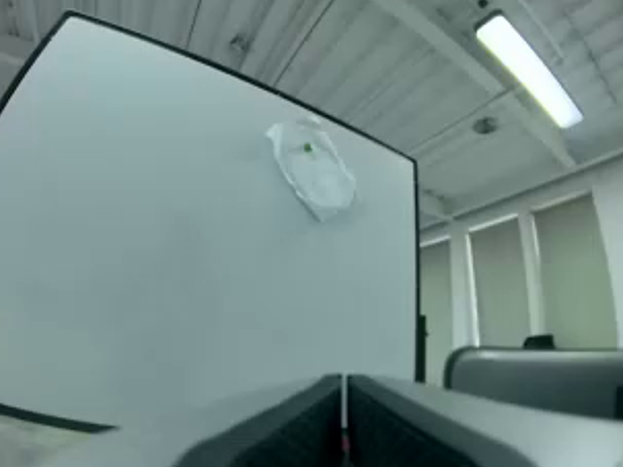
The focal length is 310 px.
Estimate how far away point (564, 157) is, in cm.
228.5
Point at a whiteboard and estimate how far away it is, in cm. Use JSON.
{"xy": [175, 282], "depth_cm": 54.9}
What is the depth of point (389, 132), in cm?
251.4
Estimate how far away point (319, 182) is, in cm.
78.8
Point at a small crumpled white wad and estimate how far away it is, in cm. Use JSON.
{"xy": [315, 169], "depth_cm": 79.3}
